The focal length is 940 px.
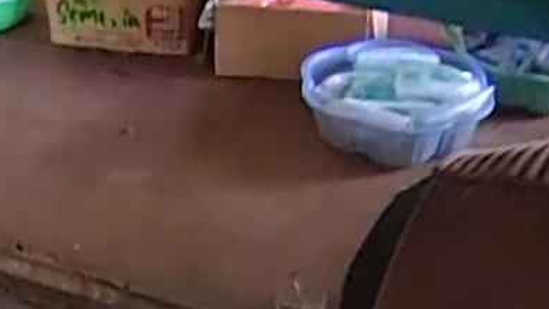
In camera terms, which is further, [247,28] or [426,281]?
[247,28]

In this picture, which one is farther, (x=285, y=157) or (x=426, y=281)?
(x=285, y=157)

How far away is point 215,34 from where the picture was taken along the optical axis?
58.28 inches

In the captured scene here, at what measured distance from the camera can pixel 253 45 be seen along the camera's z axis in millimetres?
1534

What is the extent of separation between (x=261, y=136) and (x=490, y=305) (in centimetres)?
107.6

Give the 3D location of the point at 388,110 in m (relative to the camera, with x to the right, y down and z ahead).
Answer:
(0.154, -0.059, 1.271)

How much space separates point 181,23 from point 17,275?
0.676 m

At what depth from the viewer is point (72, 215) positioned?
1185 millimetres

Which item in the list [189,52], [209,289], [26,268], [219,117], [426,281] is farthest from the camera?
[189,52]

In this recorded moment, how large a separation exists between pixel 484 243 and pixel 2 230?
937 mm

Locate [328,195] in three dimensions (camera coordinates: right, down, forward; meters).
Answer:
(0.072, 0.055, 1.279)

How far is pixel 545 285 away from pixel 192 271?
952 mm

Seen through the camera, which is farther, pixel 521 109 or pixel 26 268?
pixel 521 109

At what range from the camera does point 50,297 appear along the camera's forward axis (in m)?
1.056

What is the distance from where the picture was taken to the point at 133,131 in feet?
4.421

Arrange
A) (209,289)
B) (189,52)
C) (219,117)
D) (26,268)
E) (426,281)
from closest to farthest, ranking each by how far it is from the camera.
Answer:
1. (426,281)
2. (26,268)
3. (209,289)
4. (219,117)
5. (189,52)

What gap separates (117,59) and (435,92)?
22.77 inches

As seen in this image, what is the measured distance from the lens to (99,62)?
1592 millimetres

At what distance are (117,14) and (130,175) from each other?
1.503ft

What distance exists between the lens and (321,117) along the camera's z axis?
126.8 centimetres

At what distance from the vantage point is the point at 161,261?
1.196 metres

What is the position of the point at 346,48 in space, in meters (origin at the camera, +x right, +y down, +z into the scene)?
(0.111, -0.164, 1.455)

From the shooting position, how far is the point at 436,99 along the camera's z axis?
1.307 metres
